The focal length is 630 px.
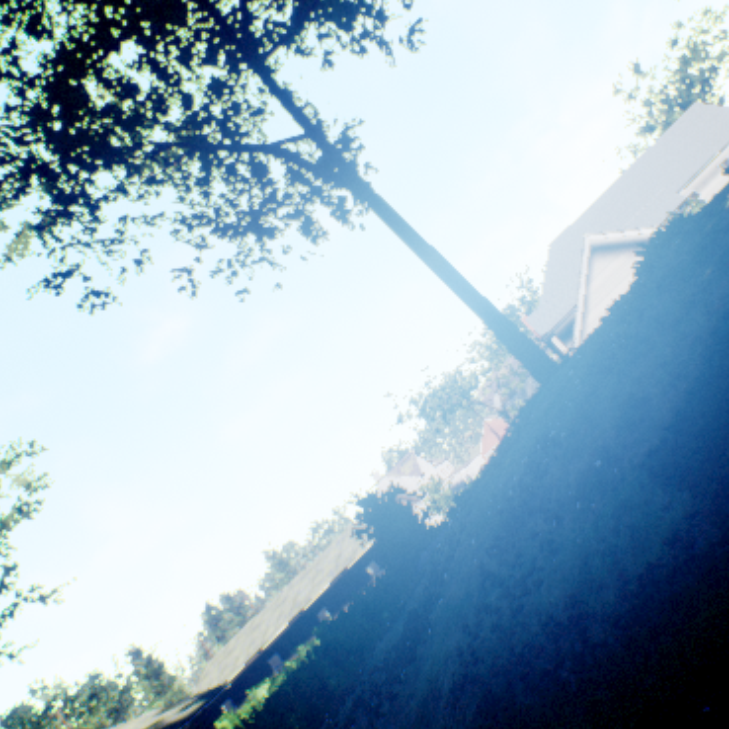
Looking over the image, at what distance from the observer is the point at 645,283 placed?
31.4 feet

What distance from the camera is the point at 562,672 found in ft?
17.7

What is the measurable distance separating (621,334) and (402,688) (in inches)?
229

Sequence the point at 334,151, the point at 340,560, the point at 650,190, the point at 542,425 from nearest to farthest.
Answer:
the point at 542,425 → the point at 334,151 → the point at 650,190 → the point at 340,560

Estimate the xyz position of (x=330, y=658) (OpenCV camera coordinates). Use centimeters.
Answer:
(-86, 875, 2027)

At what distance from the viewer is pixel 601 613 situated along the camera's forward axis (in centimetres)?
535

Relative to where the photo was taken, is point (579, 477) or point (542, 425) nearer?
point (579, 477)

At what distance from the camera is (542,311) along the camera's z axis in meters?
35.7

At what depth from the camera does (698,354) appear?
6.16 metres

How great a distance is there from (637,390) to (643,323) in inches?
63.1

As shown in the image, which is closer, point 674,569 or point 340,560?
point 674,569

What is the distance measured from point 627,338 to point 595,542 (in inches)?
136

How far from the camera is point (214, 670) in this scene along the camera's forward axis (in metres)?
53.0

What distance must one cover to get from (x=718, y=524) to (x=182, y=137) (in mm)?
22545

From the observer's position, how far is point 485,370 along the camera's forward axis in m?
63.3

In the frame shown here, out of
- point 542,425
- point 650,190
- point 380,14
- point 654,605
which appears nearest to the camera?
point 654,605

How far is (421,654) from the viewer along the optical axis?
9.22m

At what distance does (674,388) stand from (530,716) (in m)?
3.36

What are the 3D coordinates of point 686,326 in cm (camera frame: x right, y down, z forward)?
(375, -43, 696)

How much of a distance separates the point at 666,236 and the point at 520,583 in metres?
11.1

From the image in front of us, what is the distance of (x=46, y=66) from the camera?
56.8 ft

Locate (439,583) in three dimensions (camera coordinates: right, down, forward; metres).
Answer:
(1.30, 3.56, 10.74)

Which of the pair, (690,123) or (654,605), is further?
(690,123)
